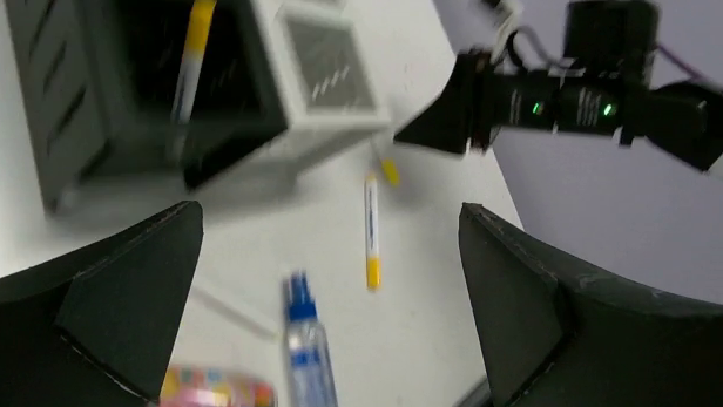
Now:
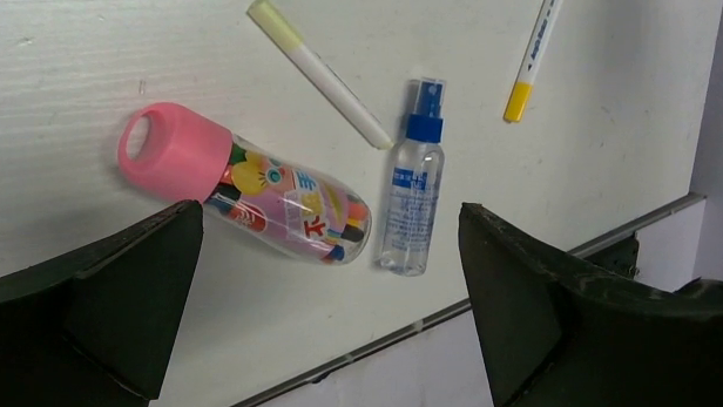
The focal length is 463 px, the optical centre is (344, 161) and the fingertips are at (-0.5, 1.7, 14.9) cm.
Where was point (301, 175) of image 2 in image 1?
[208, 371]
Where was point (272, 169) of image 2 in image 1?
[183, 371]
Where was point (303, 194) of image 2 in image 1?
[213, 386]
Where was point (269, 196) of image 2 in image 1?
[184, 396]
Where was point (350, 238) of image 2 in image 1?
out of view
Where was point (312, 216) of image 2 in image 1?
[224, 403]
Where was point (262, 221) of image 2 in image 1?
out of view
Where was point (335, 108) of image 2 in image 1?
[226, 317]
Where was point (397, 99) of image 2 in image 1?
[275, 297]
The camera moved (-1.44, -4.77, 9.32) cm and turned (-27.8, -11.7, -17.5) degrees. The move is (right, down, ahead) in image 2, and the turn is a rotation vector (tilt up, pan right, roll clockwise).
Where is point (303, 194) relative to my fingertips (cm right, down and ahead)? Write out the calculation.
Same point in image 1: (213, 386)
Lens distortion: small
Without the rotation = (213, 386) rotated by (27.8, 11.7, 17.5) degrees = (296, 115)
Shift in y = 115 - 194 = -79 px
Pixels from centre = 115 - 161 = -46 px
Depth = (focal length · move down - pixels from centre · move ahead) / shift = (463 · (-4.77) - (-46) · 9.32) / (-79) = (-2208.51 - (-428.72)) / (-79) = -1779.79 / (-79) = 22.5 cm
Right of the camera = (x - centre x) · depth / focal length = (303 - 344) · 22.5 / 463 = -2.0 cm
Down from the camera = (y - centre y) · depth / focal length = (194 - 161) · 22.5 / 463 = 1.6 cm
Offset = (right, down, depth) - fingertips = (-2.0, 1.6, 22.5) - (-0.5, 1.7, 14.9) = (-1.5, -0.1, 7.6) cm
Would closing now pinch that exact spot? no
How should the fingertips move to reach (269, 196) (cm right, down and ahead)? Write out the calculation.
Same point in image 1: (184, 396)
Lens distortion: small
Without the rotation = (184, 396) rotated by (27.8, 11.7, 17.5) degrees = (272, 115)
Shift in y = 115 - 196 = -81 px
Pixels from centre = 115 - 161 = -46 px
Depth = (focal length · move down - pixels from centre · move ahead) / shift = (463 · (-4.77) - (-46) · 9.32) / (-81) = (-2208.51 - (-428.72)) / (-81) = -1779.79 / (-81) = 22.0 cm
Right of the camera = (x - centre x) · depth / focal length = (269 - 344) · 22.0 / 463 = -3.6 cm
Down from the camera = (y - centre y) · depth / focal length = (196 - 161) · 22.0 / 463 = 1.7 cm
Offset = (right, down, depth) - fingertips = (-3.6, 1.7, 22.0) - (-0.5, 1.7, 14.9) = (-3.1, 0.0, 7.1) cm
Would closing now pinch that exact spot? no
